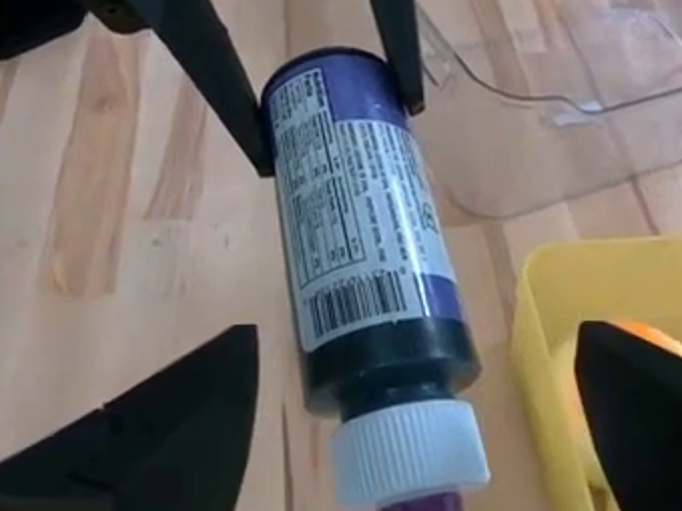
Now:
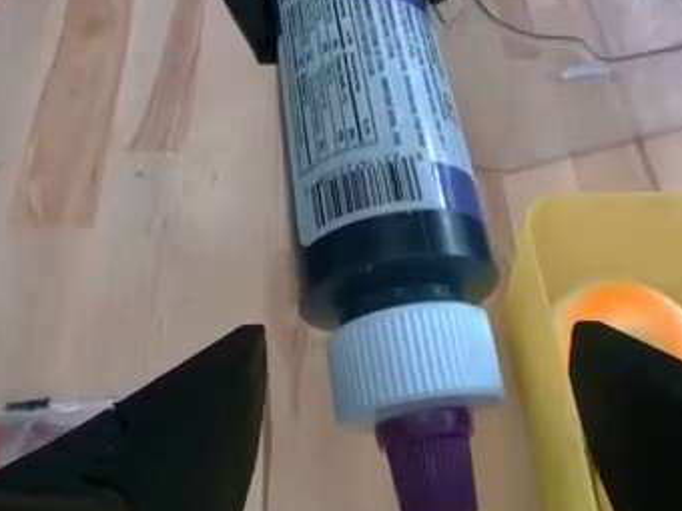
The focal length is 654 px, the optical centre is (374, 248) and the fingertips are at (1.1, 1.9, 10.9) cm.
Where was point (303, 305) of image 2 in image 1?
[308, 400]
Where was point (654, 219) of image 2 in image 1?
[652, 261]
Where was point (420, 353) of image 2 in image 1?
[412, 448]
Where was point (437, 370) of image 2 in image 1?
[428, 463]
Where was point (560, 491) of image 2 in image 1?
out of view
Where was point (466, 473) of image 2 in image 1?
out of view
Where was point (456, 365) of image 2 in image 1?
[445, 457]
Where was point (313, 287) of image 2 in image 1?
[315, 389]
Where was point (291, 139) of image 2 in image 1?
[290, 250]
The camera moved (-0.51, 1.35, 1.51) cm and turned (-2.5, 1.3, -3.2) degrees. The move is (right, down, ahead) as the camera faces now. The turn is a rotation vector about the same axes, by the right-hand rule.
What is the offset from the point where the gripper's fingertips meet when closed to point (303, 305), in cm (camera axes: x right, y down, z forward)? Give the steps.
Match in image 1: (308, 400)
Lens distortion: small
With the camera's turn undone = (308, 400) rotated by (2.5, -1.3, 3.2) degrees = (286, 366)
Disparity in y = 366 - 305 = 61 px
Pixels from centre = 366 - 248 = 118 px
Depth = (focal length × move down - pixels from centre × move ahead) / disparity = (654 × 1.35 - 118 × 1.51) / 61 = (882.9 - 178.18) / 61 = 704.72 / 61 = 11.6 cm
Right of the camera = (x - centre x) × depth / focal length = (303 - 374) × 11.6 / 654 = -1.3 cm
Down from the camera = (y - centre y) × depth / focal length = (305 - 248) × 11.6 / 654 = 1.0 cm
From the fingertips = (right, down, depth) - fingertips = (-1.3, 1.0, 11.6) - (1.1, 1.9, 10.9) = (-2.4, -0.9, 0.7) cm
Between the fingers? maybe
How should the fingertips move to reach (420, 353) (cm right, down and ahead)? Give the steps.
Match in image 1: (412, 448)
Lens distortion: small
With the camera's turn undone = (412, 448) rotated by (2.5, -1.3, 3.2) degrees = (386, 418)
Disparity in y = 418 - 353 = 65 px
Pixels from centre = 418 - 248 = 170 px
Depth = (focal length × move down - pixels from centre × move ahead) / disparity = (654 × 1.35 - 170 × 1.51) / 65 = (882.9 - 256.7) / 65 = 626.2 / 65 = 9.6 cm
Right of the camera = (x - centre x) × depth / focal length = (420 - 374) × 9.6 / 654 = 0.7 cm
Down from the camera = (y - centre y) × depth / focal length = (353 - 248) × 9.6 / 654 = 1.5 cm
From the fingertips = (right, down, depth) - fingertips = (0.7, 1.5, 9.6) - (1.1, 1.9, 10.9) = (-0.4, -0.4, -1.3) cm
Between the fingers? yes
